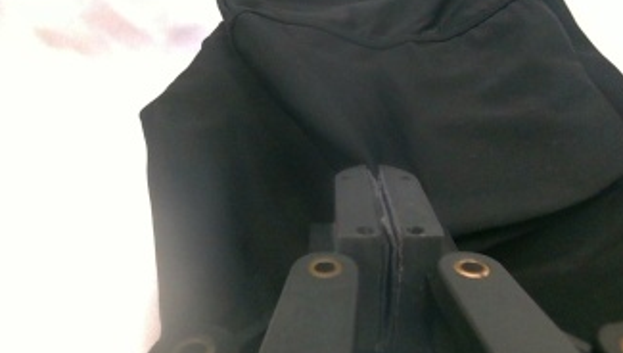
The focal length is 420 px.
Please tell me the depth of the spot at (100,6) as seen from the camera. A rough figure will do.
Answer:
Approximately 11 in.
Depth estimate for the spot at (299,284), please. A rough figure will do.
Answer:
About 3 in.
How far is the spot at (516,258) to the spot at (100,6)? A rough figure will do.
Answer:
They're about 11 in apart.
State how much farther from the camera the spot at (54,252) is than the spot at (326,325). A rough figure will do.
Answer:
Roughly 5 in farther from the camera.
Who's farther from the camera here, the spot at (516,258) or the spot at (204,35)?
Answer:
The spot at (204,35) is farther.
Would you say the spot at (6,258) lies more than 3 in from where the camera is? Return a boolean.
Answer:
True
